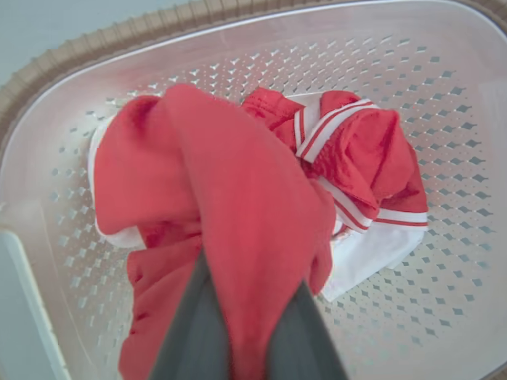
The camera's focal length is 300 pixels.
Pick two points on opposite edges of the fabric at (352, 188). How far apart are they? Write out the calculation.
Actual size: about 16.6 cm
Edge pixels: (313, 96), (387, 267)
Size in the image = sqrt((387 - 313)^2 + (267 - 96)^2) = 186 px
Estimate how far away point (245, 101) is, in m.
0.247
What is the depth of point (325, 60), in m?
0.204
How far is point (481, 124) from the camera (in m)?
0.199
